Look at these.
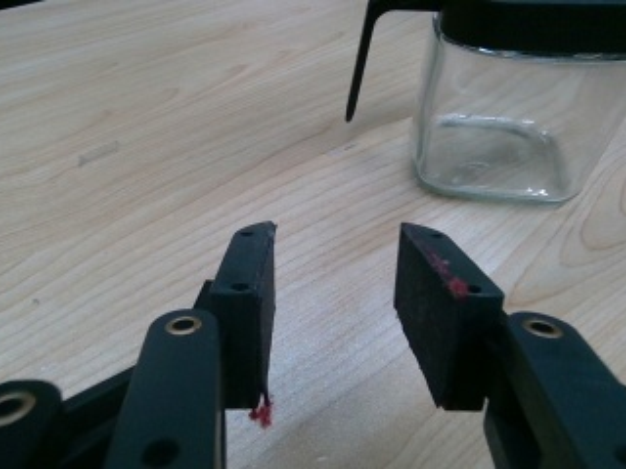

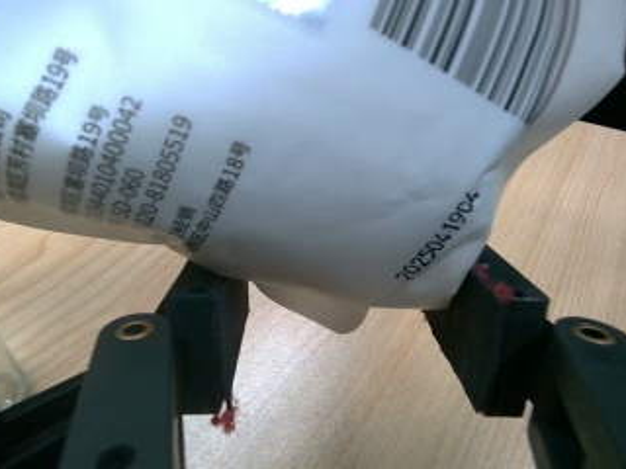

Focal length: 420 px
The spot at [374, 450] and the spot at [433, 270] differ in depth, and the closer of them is the spot at [433, 270].
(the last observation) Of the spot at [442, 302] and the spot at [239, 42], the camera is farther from the spot at [442, 302].
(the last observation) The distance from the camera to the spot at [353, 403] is 15 centimeters.
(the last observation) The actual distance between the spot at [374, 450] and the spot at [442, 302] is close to 8 centimeters.
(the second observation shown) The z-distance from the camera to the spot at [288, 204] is 7 centimeters.
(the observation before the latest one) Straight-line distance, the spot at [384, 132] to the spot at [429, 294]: 15 centimeters.
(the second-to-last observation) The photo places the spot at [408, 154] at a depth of 21 centimeters.
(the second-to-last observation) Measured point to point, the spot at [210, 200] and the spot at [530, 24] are 14 centimeters apart.
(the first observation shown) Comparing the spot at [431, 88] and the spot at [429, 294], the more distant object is the spot at [431, 88].
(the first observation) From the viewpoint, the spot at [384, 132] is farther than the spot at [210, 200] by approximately 4 centimeters.
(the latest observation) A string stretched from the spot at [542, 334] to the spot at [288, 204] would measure 5 centimeters.
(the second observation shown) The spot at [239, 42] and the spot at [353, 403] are 13 centimeters apart.
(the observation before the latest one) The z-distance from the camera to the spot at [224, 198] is 19 centimeters.
